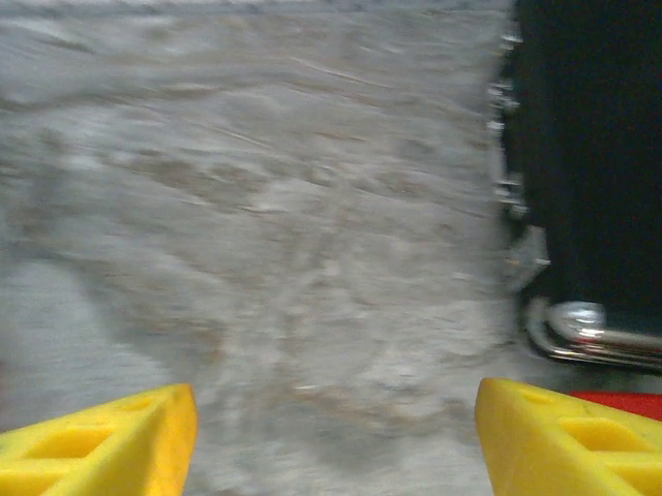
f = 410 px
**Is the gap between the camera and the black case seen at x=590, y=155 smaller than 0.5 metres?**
yep

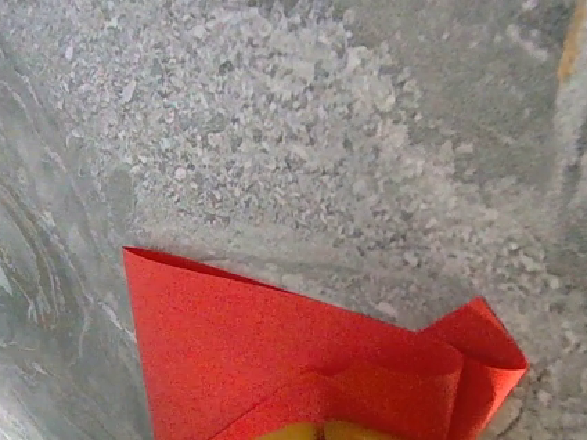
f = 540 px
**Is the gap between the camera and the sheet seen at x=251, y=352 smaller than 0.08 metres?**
nope

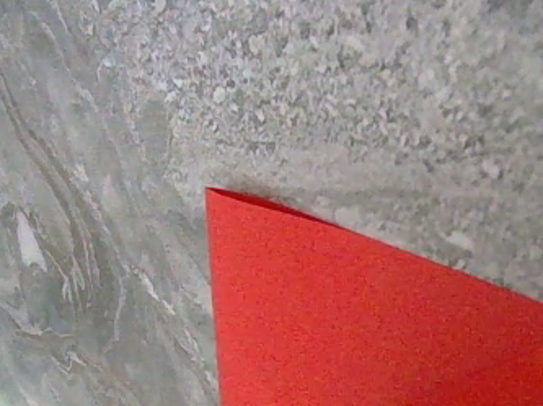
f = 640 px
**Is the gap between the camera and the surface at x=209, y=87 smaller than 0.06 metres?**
nope

